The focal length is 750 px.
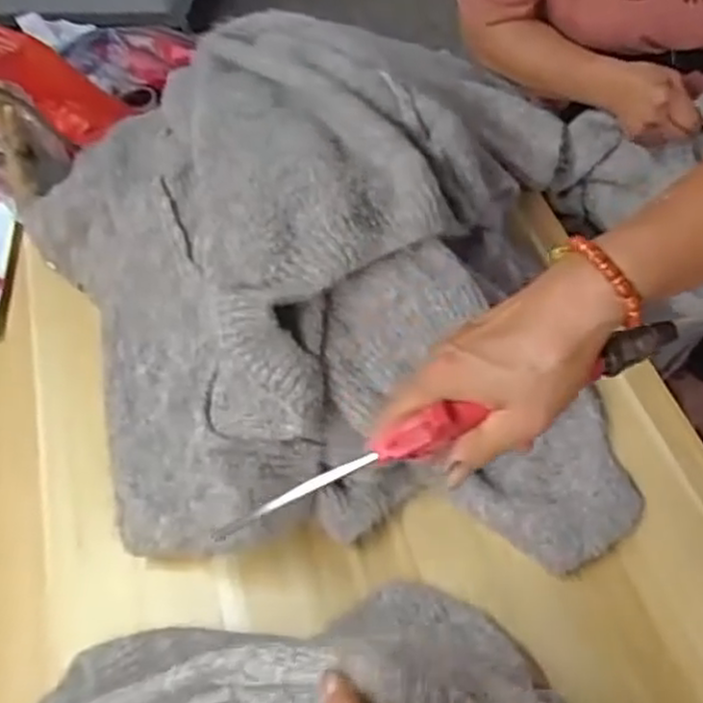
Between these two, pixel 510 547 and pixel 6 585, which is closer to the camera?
pixel 510 547

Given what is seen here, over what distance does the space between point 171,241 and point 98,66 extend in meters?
0.748

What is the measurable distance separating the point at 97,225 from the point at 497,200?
0.395 metres

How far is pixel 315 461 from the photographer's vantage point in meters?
0.598

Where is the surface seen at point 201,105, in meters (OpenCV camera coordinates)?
(-0.117, -0.207, 0.666)

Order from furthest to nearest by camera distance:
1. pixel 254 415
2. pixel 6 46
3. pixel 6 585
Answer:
pixel 6 46 > pixel 6 585 > pixel 254 415

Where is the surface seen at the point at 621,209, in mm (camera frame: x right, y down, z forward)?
(318, -167, 830)

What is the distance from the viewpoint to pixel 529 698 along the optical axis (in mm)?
459

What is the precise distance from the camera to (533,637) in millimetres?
546

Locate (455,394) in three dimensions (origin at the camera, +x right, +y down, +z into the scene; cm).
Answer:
(5.5, 2.1, 37.5)

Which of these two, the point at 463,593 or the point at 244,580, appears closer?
the point at 463,593

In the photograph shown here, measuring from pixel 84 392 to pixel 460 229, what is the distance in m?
0.381

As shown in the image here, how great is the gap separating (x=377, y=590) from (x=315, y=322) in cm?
21.5

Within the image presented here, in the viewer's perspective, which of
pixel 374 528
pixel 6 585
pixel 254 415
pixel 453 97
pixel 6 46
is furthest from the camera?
pixel 6 46

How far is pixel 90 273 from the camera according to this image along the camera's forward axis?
82.4 centimetres

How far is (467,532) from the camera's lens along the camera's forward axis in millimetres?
615

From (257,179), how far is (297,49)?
0.175 m

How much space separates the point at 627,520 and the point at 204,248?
39.1cm

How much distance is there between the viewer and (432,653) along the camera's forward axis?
486 mm

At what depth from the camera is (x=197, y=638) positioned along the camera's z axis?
24.57 inches

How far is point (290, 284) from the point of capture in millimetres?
563

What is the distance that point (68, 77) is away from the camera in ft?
3.633

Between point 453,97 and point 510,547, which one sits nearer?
point 510,547
